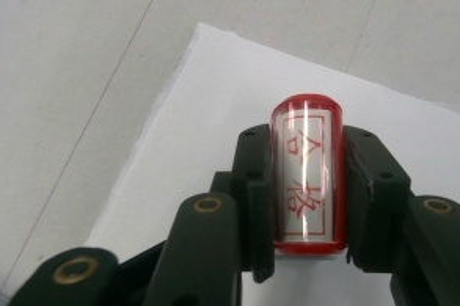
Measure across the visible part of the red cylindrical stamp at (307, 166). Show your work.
Actual size ≈ 4.8 cm
Endpoints: (305, 94), (311, 254)
Size in the image = sqrt((311 - 305)^2 + (254 - 94)^2) = 160 px
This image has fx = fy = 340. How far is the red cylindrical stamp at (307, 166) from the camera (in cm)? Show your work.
Distance = focal length * actual size / size in the image = 340 * 4.8 / 160 = 10.2 cm
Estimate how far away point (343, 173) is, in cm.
10.3
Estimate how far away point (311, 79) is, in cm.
13.8
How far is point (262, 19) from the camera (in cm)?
14.7
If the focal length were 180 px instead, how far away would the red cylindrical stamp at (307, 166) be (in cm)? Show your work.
Distance = focal length * actual size / size in the image = 180 * 4.8 / 160 = 5.4 cm
